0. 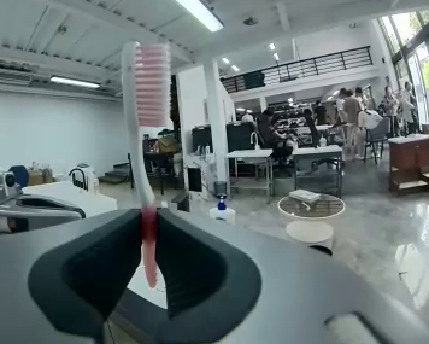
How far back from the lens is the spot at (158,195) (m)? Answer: 3.71
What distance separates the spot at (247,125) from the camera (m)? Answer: 3.40
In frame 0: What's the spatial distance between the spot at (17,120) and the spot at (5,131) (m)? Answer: 0.40
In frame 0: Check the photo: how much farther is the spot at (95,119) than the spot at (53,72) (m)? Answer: 1.85
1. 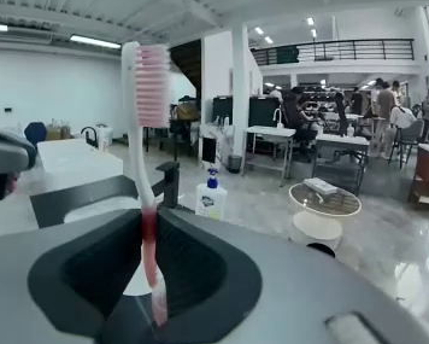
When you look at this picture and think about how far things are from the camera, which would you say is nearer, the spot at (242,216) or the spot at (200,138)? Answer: spot at (242,216)
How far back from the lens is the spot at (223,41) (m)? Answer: 3.61
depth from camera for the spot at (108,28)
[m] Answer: 2.42
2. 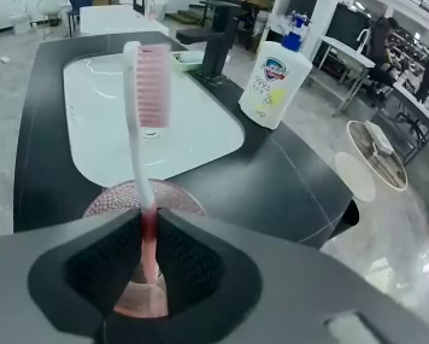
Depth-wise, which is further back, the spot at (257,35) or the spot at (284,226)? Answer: spot at (257,35)
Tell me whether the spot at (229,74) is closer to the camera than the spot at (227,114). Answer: No.
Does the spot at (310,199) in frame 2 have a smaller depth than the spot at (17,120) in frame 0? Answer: Yes.
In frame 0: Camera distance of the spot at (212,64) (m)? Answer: 3.10
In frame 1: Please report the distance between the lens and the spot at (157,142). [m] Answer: 4.62
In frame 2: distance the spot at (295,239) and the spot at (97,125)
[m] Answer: 0.33
